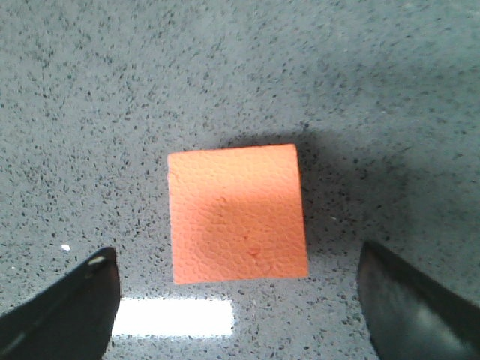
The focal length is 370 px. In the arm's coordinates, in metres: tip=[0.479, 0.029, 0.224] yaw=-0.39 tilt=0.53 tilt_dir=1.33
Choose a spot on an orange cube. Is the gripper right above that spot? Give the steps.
Orange cube: at (238, 214)
Where the gripper would land: (255, 261)
Offset right in the image ≈ -0.007 m
Offset up in the image ≈ 0.021 m
Image right, in the arm's axes = (cos(yaw), sin(yaw)) = (cos(-0.39), sin(-0.39)) = (0.925, -0.380)
Image up, in the arm's axes = (-sin(yaw), cos(yaw)) = (0.380, 0.925)
Move = offset right × image right + offset up × image up = -0.007 × (0.925, -0.380) + 0.021 × (0.380, 0.925) = (0.002, 0.022) m
Target = tip + move = (0.479, 0.029) + (0.002, 0.022) = (0.481, 0.051) m
Length of the move = √(0.002² + 0.022²) = 0.022 m
Lined up (within 0.02 m)? 0.022 ≥ 0.02, so no
